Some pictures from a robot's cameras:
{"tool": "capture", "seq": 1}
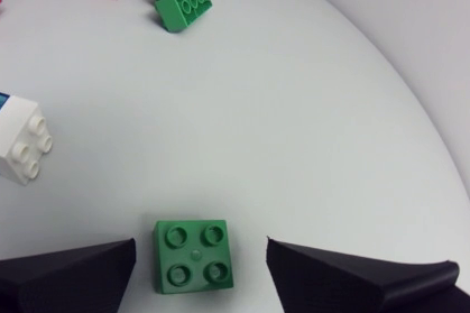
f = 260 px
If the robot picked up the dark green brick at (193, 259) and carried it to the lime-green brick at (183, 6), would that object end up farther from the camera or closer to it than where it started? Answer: Farther.
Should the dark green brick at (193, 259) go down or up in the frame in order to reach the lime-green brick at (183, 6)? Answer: Up.
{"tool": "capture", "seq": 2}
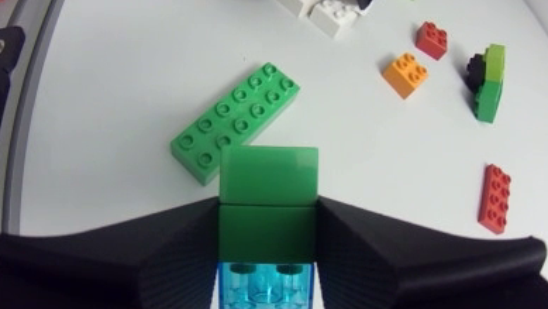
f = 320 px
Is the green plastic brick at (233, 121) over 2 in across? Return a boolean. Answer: False
